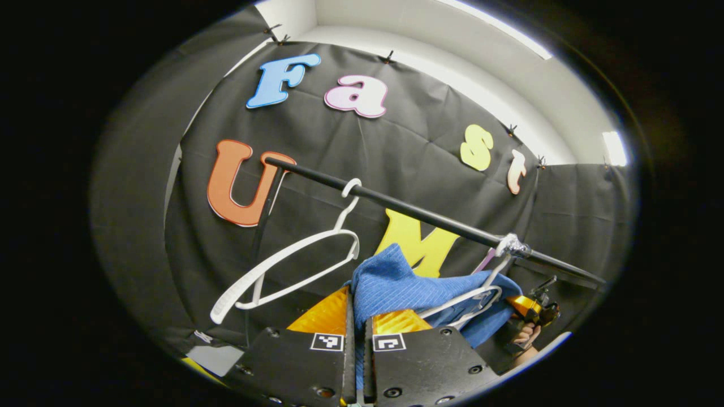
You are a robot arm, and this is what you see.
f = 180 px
How far are the spot at pixel x=509, y=256 and the spot at pixel x=401, y=314 from each other? Use meters.
=> 0.170 metres
Note to self: check how much farther the spot at pixel x=297, y=94 is from the camera than the spot at pixel x=486, y=307. Use meters.
=> 0.301 metres
Tell me the distance from the viewpoint to the spot at pixel x=401, y=314. Use meters.
=> 0.089 metres
Find the depth of the spot at pixel x=453, y=244. Use meters.
=> 0.630 metres
